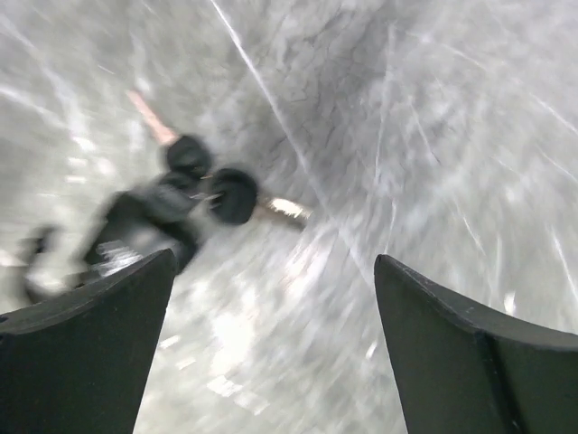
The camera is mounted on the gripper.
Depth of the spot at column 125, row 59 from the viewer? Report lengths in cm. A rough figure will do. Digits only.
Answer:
20
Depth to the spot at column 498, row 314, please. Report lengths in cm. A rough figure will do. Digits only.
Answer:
9
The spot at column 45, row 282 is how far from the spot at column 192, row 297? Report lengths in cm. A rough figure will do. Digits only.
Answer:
9
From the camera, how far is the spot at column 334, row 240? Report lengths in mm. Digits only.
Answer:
234
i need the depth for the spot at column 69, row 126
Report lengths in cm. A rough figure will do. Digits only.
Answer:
21
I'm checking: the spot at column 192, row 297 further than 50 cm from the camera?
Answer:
No.
